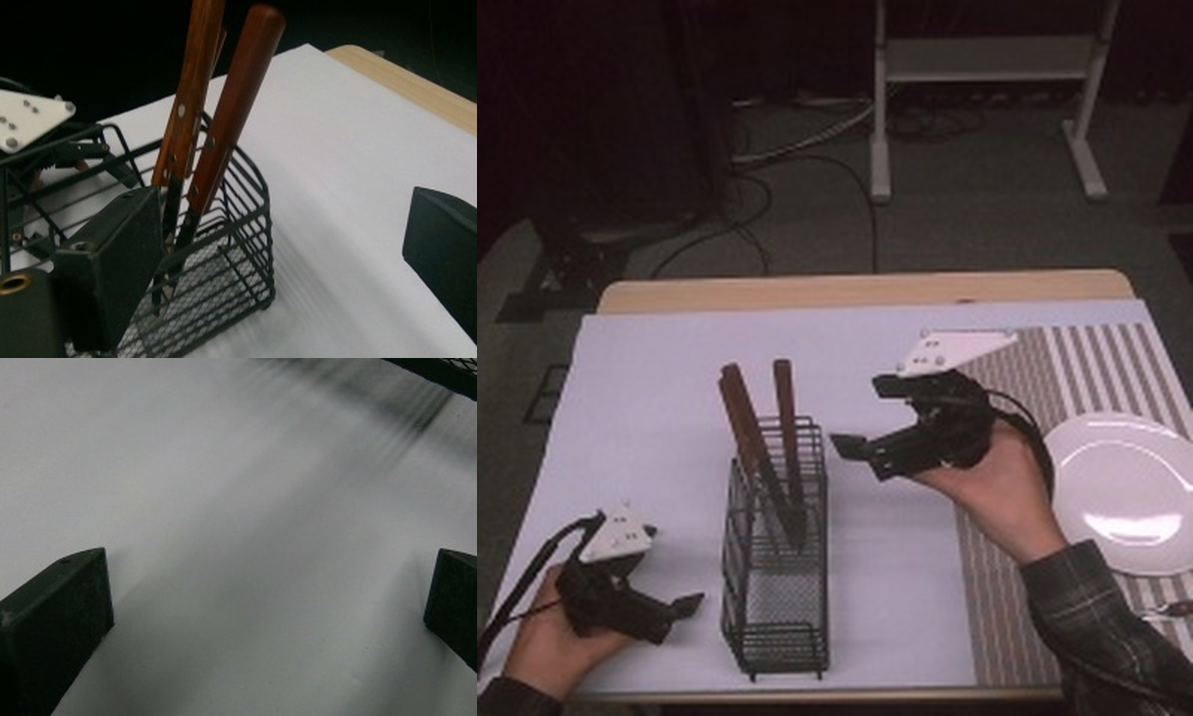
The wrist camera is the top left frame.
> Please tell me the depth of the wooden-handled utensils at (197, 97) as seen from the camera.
158mm
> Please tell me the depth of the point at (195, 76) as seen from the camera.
153mm
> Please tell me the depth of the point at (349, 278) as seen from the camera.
260mm
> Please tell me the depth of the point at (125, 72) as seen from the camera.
950mm
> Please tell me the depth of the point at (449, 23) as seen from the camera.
1233mm
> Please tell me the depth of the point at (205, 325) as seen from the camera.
243mm
